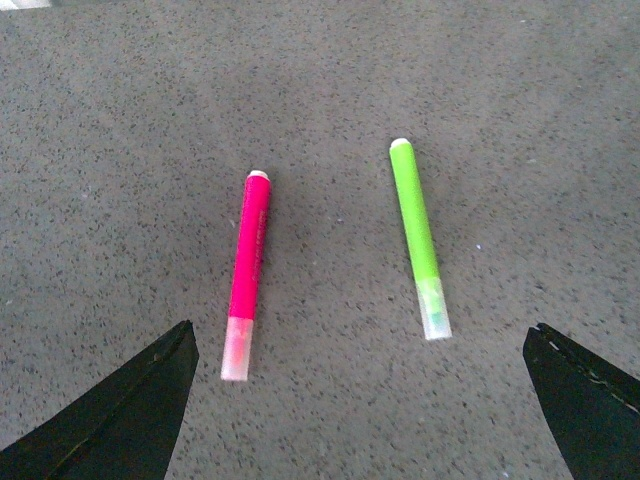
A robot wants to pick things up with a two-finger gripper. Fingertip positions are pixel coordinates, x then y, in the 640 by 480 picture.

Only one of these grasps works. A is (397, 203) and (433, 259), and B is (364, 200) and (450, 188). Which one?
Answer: B

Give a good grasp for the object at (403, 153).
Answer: [[387, 239], [445, 232]]

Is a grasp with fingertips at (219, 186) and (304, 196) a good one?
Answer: No

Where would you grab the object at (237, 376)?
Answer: [[219, 269], [279, 273]]

